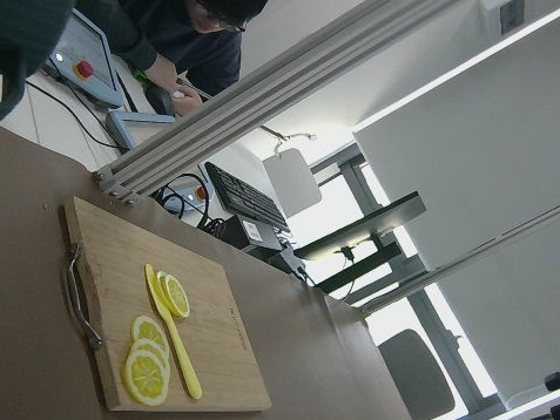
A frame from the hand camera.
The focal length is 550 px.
what depth is the spot at pixel (40,102) at
[A] 41 centimetres
[B] 89 centimetres
[C] 19 centimetres
-> [B]
How far into the scene is the spot at pixel (74,209), counting from the camera?
[A] 99 centimetres
[B] 60 centimetres
[C] 36 centimetres
-> [B]
Is the spot at pixel (26,203) or the spot at pixel (319,393) the nearer one?
[A] the spot at pixel (319,393)
[B] the spot at pixel (26,203)
-> [B]
Please report the distance between the lens and the spot at pixel (48,398).
[A] 13 centimetres
[B] 24 centimetres
[C] 7 centimetres
[D] 45 centimetres
-> [D]
Estimate the real-world distance between the spot at pixel (40,102) and the spot at pixel (5,288).
[A] 36 centimetres
[B] 51 centimetres
[C] 72 centimetres
[D] 103 centimetres
-> [B]
For this image, determine the depth of the spot at pixel (5,288).
[A] 80 centimetres
[B] 47 centimetres
-> [B]
